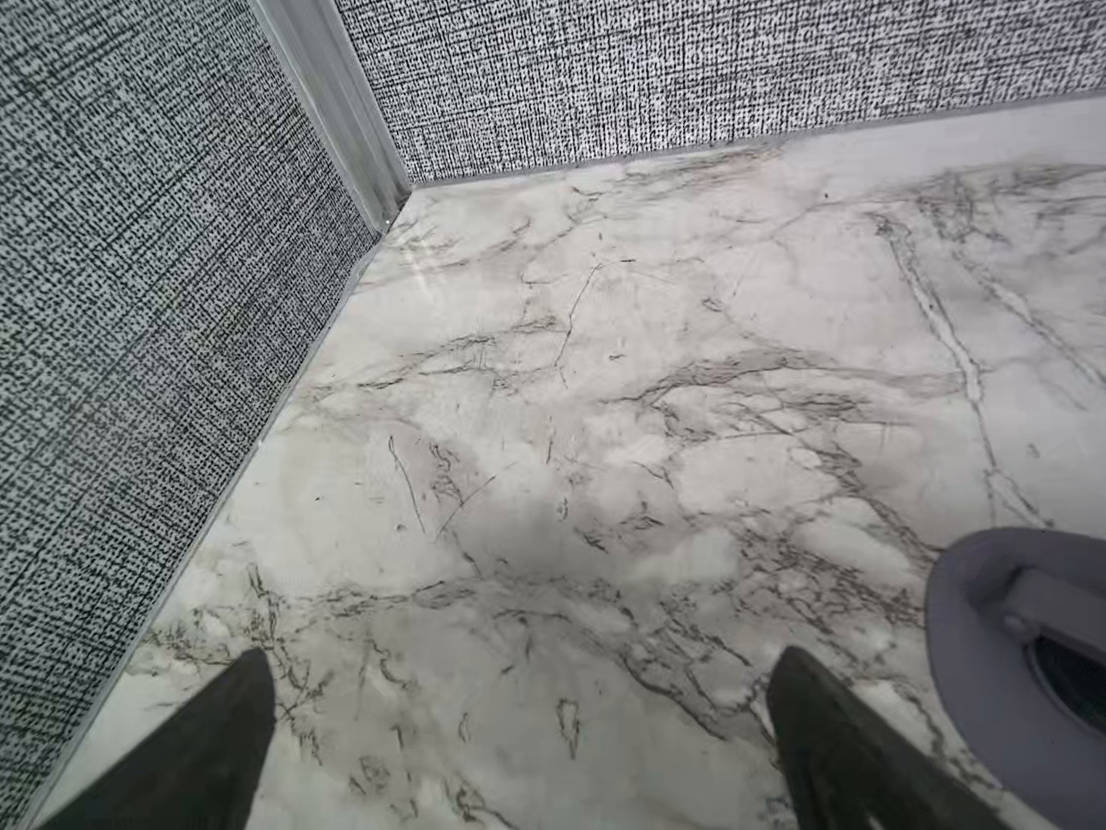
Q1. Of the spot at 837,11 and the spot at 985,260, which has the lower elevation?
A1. the spot at 985,260

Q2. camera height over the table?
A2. approx. 20.0 centimeters

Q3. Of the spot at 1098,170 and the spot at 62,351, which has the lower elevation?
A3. the spot at 1098,170

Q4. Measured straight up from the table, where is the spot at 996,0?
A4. approx. 3.8 centimeters

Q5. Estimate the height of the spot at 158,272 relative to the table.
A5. approx. 7.1 centimeters

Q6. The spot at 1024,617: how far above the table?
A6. approx. 1.6 centimeters

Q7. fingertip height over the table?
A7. approx. 10.0 centimeters

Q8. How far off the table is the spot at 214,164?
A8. approx. 9.0 centimeters

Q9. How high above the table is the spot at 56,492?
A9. approx. 3.5 centimeters

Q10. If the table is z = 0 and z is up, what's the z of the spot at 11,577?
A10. approx. 2.7 centimeters

